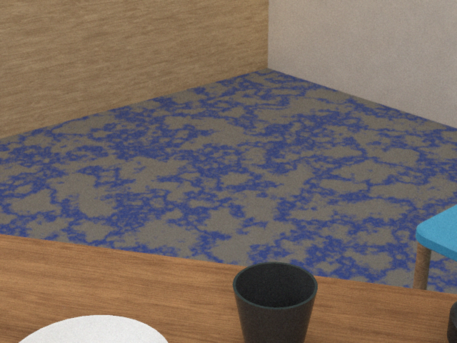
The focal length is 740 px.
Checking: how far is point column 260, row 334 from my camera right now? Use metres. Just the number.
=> 0.73
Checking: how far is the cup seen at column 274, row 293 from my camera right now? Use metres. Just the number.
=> 0.79
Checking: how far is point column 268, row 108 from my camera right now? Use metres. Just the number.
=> 3.46
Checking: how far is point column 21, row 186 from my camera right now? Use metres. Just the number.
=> 2.71
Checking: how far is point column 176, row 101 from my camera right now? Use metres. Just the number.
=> 3.55
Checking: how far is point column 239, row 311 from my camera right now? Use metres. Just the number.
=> 0.74
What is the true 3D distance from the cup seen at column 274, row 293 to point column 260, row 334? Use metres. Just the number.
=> 0.07
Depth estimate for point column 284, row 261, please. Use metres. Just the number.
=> 2.23
